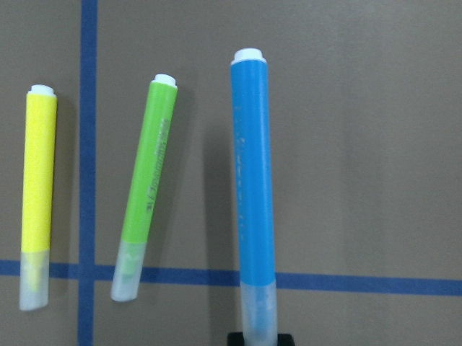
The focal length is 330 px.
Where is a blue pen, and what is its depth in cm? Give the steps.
Position in the image: (252, 166)
Endpoints: (236, 197), (272, 196)
Apparent span = sqrt((272 - 236)**2 + (197 - 196)**2) = 36 px
True span ~ 1.5 cm
Distance from the camera = focal length * true span / apparent span = 330 * 1.5 / 36 = 13.8 cm
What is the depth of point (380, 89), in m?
0.194
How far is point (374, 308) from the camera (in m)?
0.199
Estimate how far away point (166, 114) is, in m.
0.191
